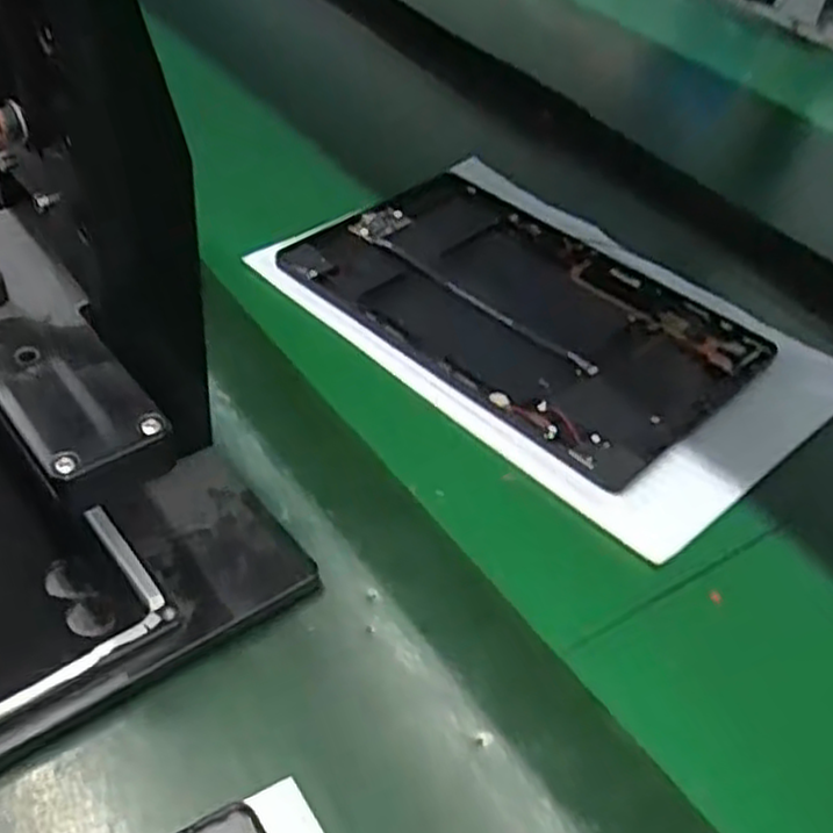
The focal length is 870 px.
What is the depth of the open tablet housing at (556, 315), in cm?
48.9
